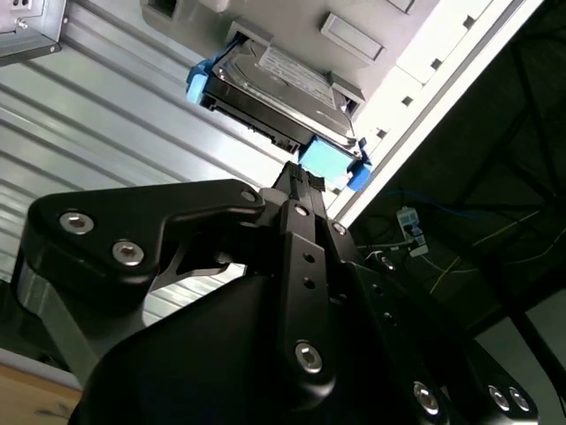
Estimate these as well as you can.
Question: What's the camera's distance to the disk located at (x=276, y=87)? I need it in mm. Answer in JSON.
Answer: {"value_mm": 211}

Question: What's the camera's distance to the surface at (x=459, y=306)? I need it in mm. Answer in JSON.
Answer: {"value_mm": 1588}

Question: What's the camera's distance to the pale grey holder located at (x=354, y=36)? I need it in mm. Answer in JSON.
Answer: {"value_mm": 297}

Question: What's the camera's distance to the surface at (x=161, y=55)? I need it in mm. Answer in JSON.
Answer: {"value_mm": 328}

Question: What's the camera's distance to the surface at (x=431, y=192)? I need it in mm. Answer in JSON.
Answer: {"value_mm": 1302}

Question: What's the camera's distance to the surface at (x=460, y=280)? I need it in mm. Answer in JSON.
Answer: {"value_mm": 1500}

